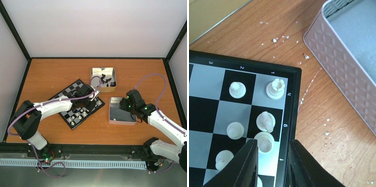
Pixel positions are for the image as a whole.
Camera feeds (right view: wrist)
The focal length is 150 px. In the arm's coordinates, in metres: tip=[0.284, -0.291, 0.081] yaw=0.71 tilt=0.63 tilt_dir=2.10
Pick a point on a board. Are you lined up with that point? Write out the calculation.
Board: pixel (291, 101)
Spot straight below the gripper: (268, 142)
Error right in the picture ≈ 0.025 m
Error up in the picture ≈ 0.037 m
Picture right, in the arm's axes = (cos(yaw), sin(yaw)) = (cos(0.71), sin(0.71)) = (0.758, 0.652)
Picture up, in the arm's axes = (-sin(yaw), cos(yaw)) = (-0.652, 0.758)
Move = error right × picture right + error up × picture up = 0.025 × (0.758, 0.652) + 0.037 × (-0.652, 0.758) = (-0.005, 0.044) m
New position = tip + move = (0.284, -0.291) + (-0.005, 0.044) = (0.279, -0.247) m
Distance to move = √((-0.005)² + 0.044²) = 0.044 m
Lined up (within 0.02 m)? 0.044 ≥ 0.02, so no
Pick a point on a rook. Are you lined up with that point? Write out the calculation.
Rook: pixel (276, 87)
Spot straight below the gripper: (268, 142)
Error right in the picture ≈ 0.006 m
Error up in the picture ≈ 0.045 m
Picture right, in the arm's axes = (cos(yaw), sin(yaw)) = (cos(0.71), sin(0.71)) = (0.758, 0.652)
Picture up, in the arm's axes = (-sin(yaw), cos(yaw)) = (-0.652, 0.758)
Move = error right × picture right + error up × picture up = 0.006 × (0.758, 0.652) + 0.045 × (-0.652, 0.758) = (-0.025, 0.038) m
New position = tip + move = (0.284, -0.291) + (-0.025, 0.038) = (0.259, -0.253) m
Distance to move = √((-0.025)² + 0.038²) = 0.045 m
Lined up (within 0.02 m)? 0.045 ≥ 0.02, so no
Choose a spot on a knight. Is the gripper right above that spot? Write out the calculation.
Knight: pixel (265, 121)
Spot straight below the gripper: (268, 142)
Error right in the picture ≈ -0.003 m
Error up in the picture ≈ 0.017 m
Picture right, in the arm's axes = (cos(yaw), sin(yaw)) = (cos(0.71), sin(0.71)) = (0.758, 0.652)
Picture up, in the arm's axes = (-sin(yaw), cos(yaw)) = (-0.652, 0.758)
Move = error right × picture right + error up × picture up = -0.003 × (0.758, 0.652) + 0.017 × (-0.652, 0.758) = (-0.013, 0.011) m
New position = tip + move = (0.284, -0.291) + (-0.013, 0.011) = (0.271, -0.280) m
Distance to move = √((-0.013)² + 0.011²) = 0.017 m
Lined up (within 0.02 m)? 0.017 < 0.02, so yes
